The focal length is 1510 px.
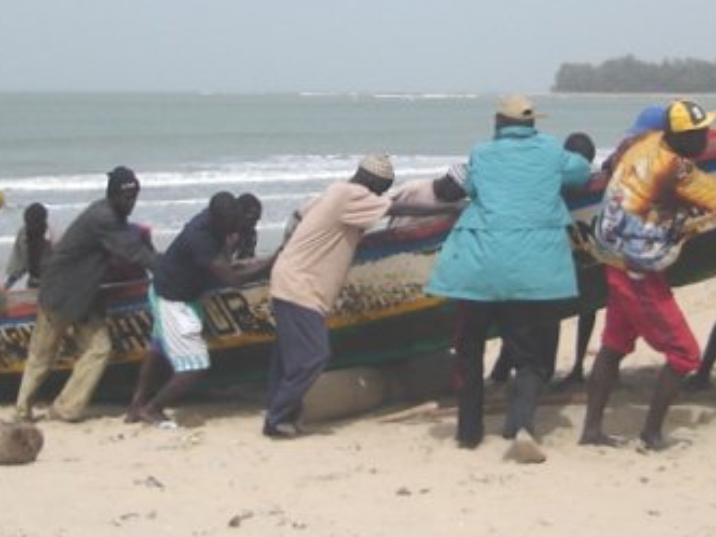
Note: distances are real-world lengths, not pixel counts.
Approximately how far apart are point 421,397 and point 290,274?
4.44 ft

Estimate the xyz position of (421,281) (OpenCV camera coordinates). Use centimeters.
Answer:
(32, 6, 750)

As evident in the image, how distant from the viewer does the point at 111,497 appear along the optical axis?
20.3 ft

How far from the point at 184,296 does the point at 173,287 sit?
2.7 inches

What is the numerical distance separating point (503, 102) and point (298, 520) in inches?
80.6

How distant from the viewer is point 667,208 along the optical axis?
6.26 m

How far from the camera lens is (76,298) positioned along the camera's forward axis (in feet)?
25.9

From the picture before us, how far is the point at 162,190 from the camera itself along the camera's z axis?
29.8 meters

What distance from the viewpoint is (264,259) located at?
25.2 feet

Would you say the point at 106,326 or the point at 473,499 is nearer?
the point at 473,499

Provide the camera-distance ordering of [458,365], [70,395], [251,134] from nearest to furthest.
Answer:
[458,365]
[70,395]
[251,134]

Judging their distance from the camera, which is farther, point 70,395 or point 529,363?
point 70,395

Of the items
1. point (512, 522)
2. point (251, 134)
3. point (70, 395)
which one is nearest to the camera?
point (512, 522)

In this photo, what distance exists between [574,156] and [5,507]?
111 inches

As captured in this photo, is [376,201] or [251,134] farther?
[251,134]

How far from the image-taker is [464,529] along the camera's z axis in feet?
18.4

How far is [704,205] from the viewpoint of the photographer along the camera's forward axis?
245 inches

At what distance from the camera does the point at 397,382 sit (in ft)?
26.0

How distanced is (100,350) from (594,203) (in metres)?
2.75

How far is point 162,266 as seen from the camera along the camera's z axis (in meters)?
7.59

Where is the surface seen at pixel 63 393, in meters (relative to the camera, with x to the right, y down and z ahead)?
(-1.56, 0.66, 8.10)

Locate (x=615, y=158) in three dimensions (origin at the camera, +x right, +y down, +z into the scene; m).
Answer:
(1.15, -0.49, 6.72)

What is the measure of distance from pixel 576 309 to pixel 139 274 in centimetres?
236
